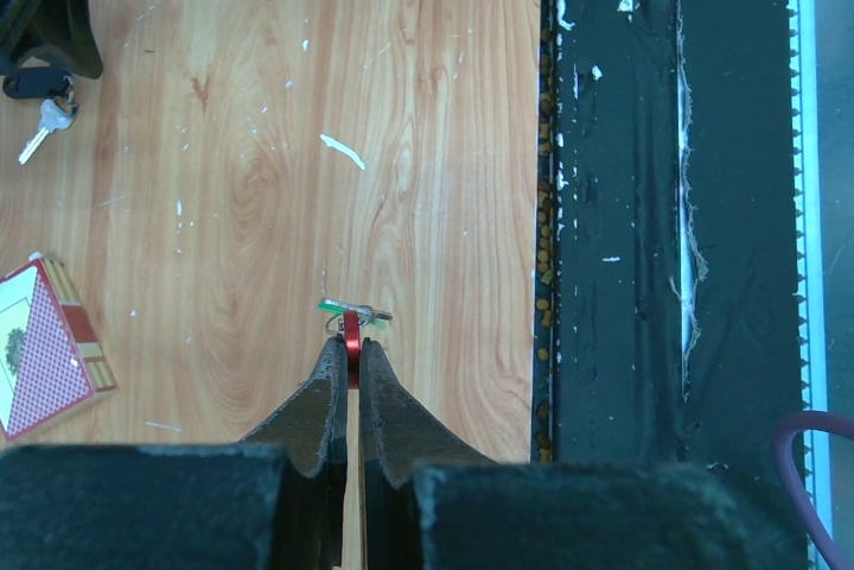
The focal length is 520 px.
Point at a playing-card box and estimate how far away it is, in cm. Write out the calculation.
Location: (24, 321)
Edge pixels: (2, 279), (63, 414)
Size in the image = sqrt((63 - 2)^2 + (414 - 279)^2) = 148 px
Actual size: about 9.0 cm
Distance from the camera = focal length * actual size / size in the image = 520 * 9.0 / 148 = 31.6 cm
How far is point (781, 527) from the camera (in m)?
0.249
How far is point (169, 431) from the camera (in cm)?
30.4
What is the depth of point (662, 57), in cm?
27.8
